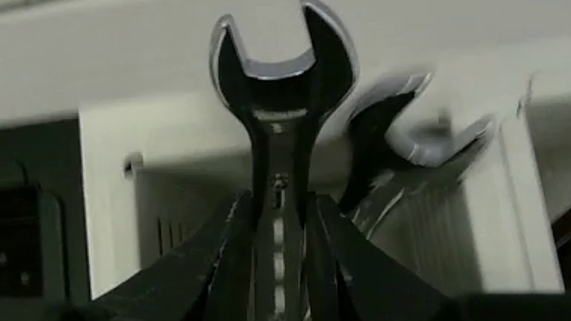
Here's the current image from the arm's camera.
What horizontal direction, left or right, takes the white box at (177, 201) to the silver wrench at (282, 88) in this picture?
Right.
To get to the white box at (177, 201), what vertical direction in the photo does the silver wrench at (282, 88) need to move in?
Down.
